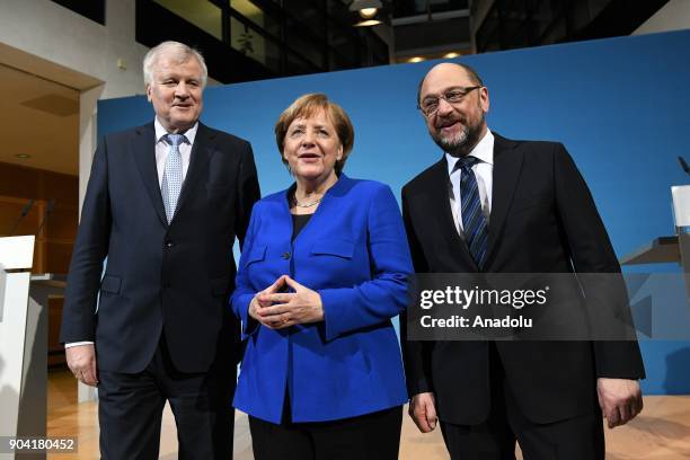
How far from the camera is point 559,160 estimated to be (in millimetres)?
1404

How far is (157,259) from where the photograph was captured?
1.64 meters

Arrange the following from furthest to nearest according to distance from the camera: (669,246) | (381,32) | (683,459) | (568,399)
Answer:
(381,32), (683,459), (669,246), (568,399)

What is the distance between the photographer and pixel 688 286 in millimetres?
1726

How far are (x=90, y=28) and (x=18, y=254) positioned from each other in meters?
4.09

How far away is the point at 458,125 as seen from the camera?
1.52 meters

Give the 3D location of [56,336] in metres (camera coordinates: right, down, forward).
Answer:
(-4.36, 1.61, 8.80)

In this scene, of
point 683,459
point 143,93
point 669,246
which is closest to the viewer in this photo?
point 669,246

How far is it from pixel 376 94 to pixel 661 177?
2438 mm

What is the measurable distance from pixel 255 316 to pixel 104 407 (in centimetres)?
62

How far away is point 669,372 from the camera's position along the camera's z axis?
14.9ft

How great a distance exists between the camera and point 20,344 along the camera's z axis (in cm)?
204

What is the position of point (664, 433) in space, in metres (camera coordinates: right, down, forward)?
(1.89, 1.21, 3.44)

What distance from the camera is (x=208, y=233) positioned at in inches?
66.2

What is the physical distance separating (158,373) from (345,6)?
9867 millimetres

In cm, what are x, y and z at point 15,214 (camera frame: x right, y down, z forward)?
(-514, -24, 905)

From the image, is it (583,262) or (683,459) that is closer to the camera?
(583,262)

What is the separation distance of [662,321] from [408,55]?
905 centimetres

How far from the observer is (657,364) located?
15.0 ft

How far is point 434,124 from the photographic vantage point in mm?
1552

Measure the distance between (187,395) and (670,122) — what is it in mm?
4432

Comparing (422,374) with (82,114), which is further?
(82,114)

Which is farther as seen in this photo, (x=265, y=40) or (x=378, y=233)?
(x=265, y=40)
